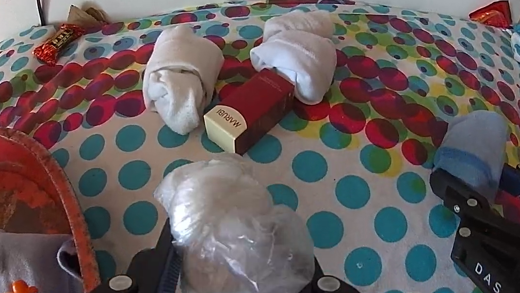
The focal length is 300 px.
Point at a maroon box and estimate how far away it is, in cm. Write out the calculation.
Pixel: (253, 114)
Edge pixels: (214, 142), (285, 78)
Size in the image = sqrt((285 - 214)^2 + (142 - 78)^2) = 96 px
Actual size ≈ 6.5 cm
Depth = focal length * actual size / size in the image = 300 * 6.5 / 96 = 20.3 cm
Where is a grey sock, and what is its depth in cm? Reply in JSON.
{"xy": [24, 260], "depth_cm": 13.6}
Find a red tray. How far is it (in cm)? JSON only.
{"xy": [1, 170], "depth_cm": 21.5}
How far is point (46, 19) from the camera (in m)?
0.317
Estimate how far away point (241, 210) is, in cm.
10.0
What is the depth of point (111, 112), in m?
0.234
